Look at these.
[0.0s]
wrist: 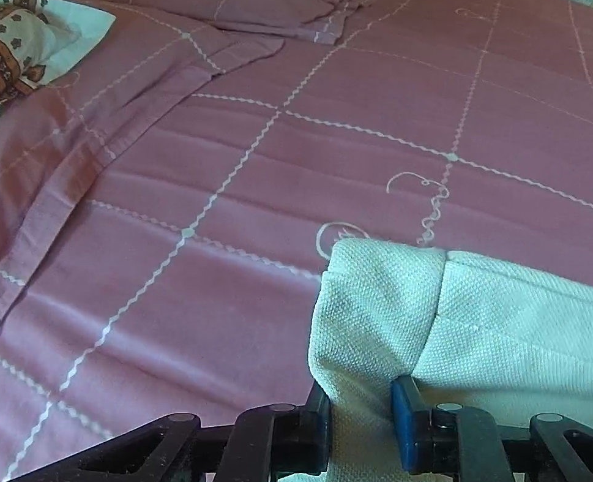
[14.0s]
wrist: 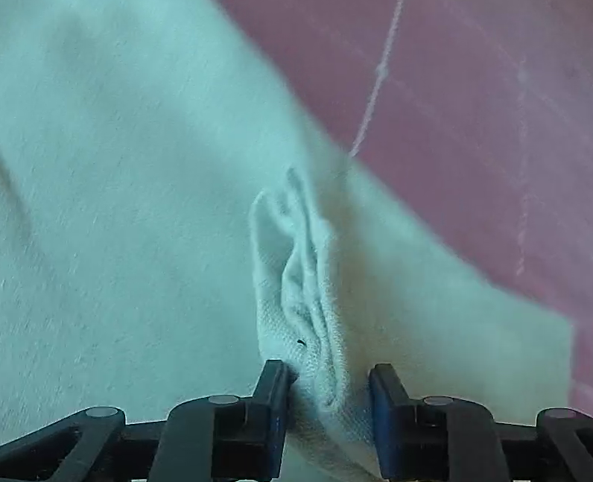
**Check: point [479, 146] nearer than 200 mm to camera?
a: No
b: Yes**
a

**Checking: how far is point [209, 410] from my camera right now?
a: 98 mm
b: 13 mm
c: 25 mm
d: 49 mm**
a

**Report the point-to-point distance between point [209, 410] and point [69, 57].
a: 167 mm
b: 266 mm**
a

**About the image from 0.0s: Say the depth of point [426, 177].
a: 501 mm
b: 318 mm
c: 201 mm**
b

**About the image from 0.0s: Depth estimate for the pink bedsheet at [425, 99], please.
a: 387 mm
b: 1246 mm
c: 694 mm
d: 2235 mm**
a

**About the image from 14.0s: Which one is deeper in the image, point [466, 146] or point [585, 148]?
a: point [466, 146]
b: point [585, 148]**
b

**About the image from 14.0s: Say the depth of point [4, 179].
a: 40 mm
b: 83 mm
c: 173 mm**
c

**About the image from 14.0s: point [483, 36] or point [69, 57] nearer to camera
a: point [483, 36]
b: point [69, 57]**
b

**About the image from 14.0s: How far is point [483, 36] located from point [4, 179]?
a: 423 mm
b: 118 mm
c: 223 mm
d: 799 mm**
a

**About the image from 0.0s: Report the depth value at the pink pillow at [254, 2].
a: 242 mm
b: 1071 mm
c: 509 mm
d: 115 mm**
c

